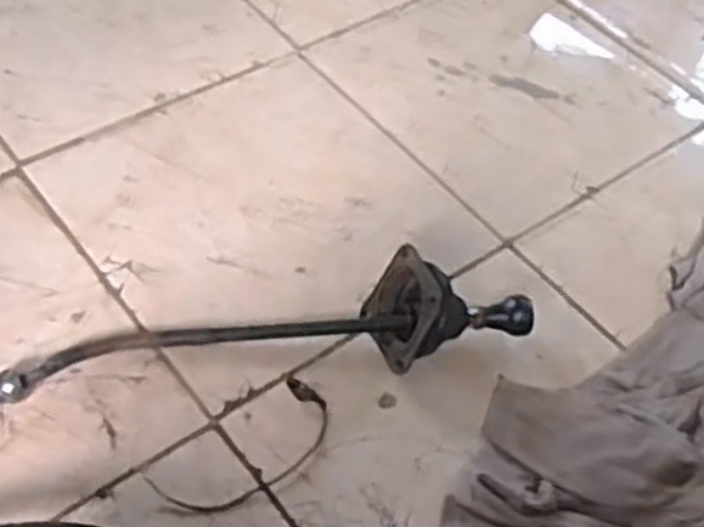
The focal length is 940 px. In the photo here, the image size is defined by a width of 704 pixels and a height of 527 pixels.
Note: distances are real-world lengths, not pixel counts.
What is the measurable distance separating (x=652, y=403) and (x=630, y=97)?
1.680 feet

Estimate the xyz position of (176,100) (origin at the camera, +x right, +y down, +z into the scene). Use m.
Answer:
(-0.213, -0.199, 1.131)

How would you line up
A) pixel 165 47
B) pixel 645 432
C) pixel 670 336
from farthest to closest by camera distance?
pixel 165 47, pixel 670 336, pixel 645 432

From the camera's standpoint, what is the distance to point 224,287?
3.199 feet

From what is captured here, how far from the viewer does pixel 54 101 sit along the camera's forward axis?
109.1 centimetres

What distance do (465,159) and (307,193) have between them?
0.205 m

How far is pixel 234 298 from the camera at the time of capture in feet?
3.180

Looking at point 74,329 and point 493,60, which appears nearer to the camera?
point 74,329

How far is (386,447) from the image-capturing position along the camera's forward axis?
0.894 metres

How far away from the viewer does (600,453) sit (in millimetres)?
854

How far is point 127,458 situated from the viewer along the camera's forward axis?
84.4cm

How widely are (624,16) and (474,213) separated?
0.477 metres

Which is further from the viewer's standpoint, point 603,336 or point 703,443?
point 603,336

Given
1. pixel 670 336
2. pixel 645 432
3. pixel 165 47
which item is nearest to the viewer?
pixel 645 432

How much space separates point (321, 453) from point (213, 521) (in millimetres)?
120

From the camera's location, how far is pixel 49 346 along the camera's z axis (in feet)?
2.987

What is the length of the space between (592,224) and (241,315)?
0.436 meters

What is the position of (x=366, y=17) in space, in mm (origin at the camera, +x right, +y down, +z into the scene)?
(20, -333, 1271)

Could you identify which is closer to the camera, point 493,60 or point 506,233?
point 506,233

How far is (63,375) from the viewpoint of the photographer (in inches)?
34.79

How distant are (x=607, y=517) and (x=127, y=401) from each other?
0.454 meters

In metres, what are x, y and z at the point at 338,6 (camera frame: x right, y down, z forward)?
(-0.018, -0.350, 1.276)

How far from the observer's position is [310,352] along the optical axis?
3.093 feet
